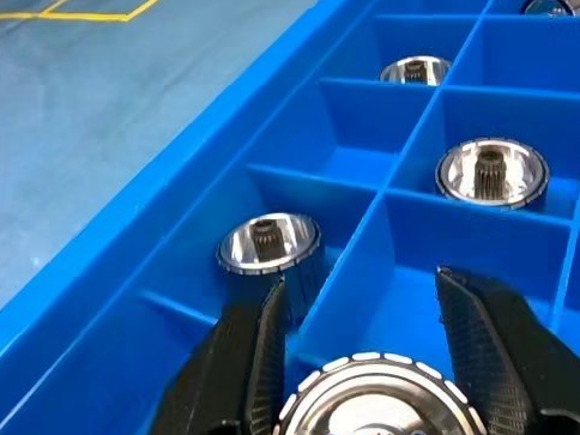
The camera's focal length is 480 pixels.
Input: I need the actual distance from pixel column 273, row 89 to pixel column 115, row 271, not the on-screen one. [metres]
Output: 0.091
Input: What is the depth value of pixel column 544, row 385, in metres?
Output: 0.062
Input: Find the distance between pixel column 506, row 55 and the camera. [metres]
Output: 0.206
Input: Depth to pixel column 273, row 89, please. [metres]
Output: 0.180
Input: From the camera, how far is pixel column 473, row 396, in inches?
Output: 3.2
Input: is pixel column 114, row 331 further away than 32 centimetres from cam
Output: Nope
